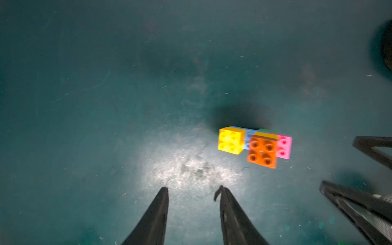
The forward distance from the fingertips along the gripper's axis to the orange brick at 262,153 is 7 cm.
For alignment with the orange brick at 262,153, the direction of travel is right.
